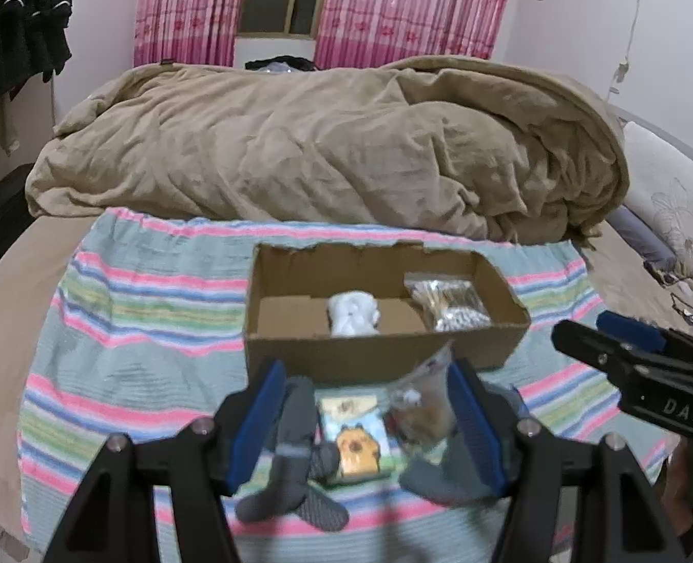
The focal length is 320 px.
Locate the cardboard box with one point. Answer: (381, 352)
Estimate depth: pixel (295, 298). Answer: 33.5 cm
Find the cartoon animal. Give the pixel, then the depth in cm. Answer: (352, 437), 20.1 cm
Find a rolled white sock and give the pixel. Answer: (353, 312)
